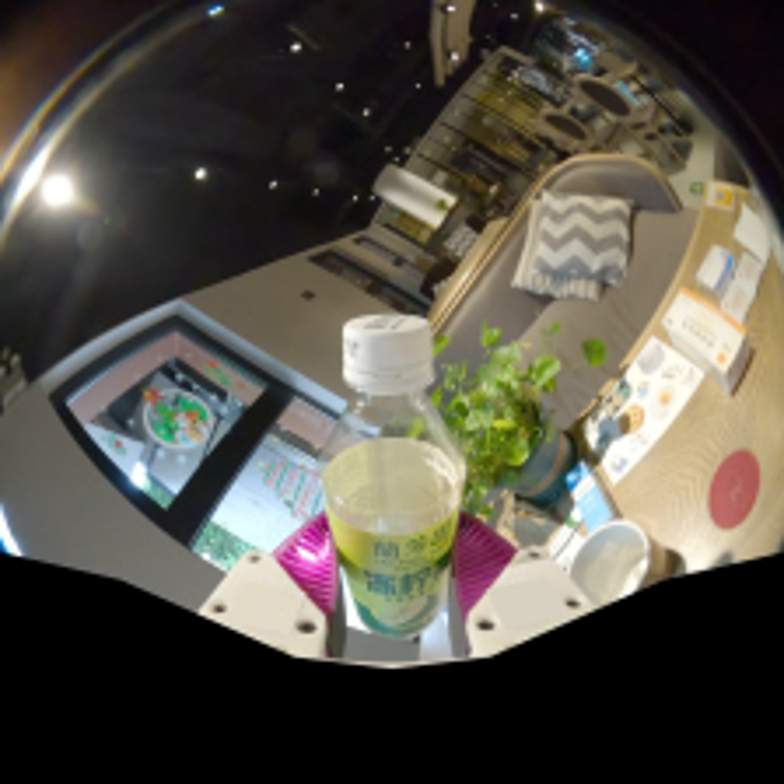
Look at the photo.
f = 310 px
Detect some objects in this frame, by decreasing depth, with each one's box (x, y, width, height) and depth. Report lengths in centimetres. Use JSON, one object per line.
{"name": "white cylindrical lamp", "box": [374, 164, 84, 67], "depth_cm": 423.1}
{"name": "framed display screen", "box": [52, 318, 284, 252], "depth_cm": 118.8}
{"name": "gray chevron pillow", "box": [511, 200, 91, 101], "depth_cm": 110.6}
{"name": "gray chevron pillow", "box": [532, 192, 98, 95], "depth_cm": 84.0}
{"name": "green potted plant", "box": [434, 326, 172, 192], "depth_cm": 36.3}
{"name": "white printed paper", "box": [546, 525, 32, 35], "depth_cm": 35.2}
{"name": "white printed paper", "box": [584, 336, 120, 147], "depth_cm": 33.5}
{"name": "white printed paper", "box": [553, 532, 31, 38], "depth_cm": 32.1}

